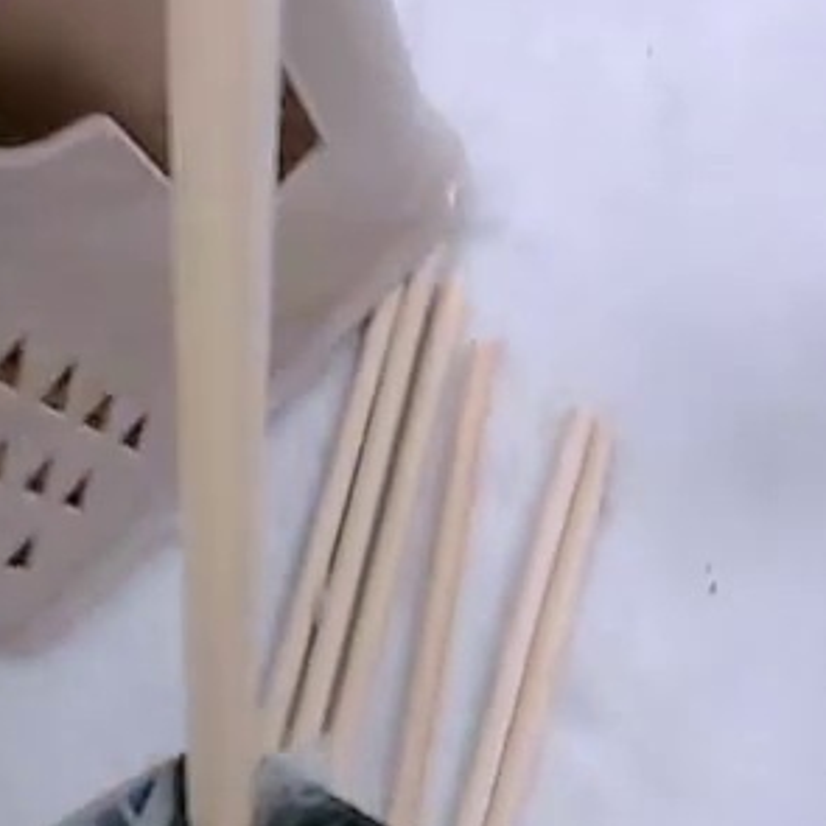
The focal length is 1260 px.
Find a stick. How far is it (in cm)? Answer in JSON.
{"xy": [449, 309], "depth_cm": 25.6}
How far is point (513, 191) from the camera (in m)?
0.258
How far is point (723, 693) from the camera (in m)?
0.238
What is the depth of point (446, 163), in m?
0.238
